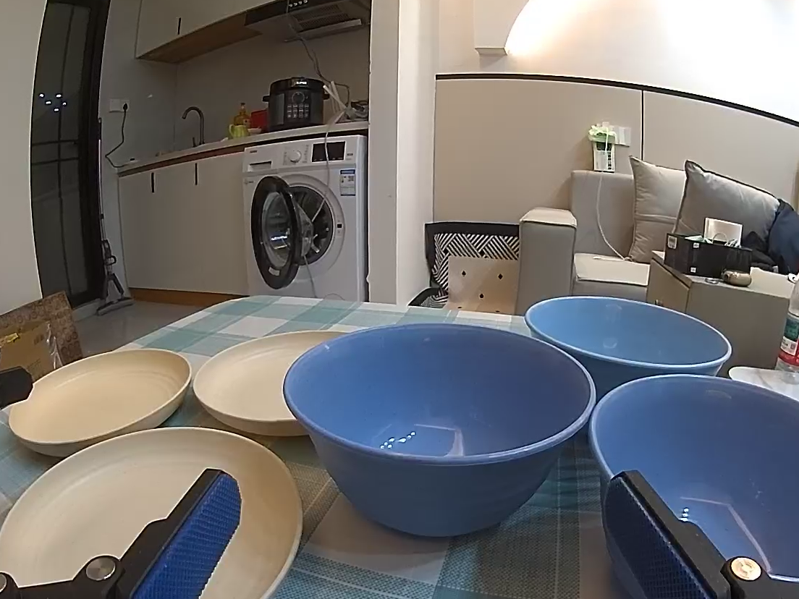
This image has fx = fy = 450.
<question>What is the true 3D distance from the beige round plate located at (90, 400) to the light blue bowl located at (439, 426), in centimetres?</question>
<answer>35.5 cm</answer>
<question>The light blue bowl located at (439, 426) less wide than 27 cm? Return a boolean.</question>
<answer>true</answer>
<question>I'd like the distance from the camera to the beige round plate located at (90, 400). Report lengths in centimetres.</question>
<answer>35.9 cm</answer>
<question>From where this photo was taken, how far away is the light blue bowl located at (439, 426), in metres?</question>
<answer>0.304 m</answer>
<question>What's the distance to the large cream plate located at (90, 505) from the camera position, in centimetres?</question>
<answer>21.7 cm</answer>
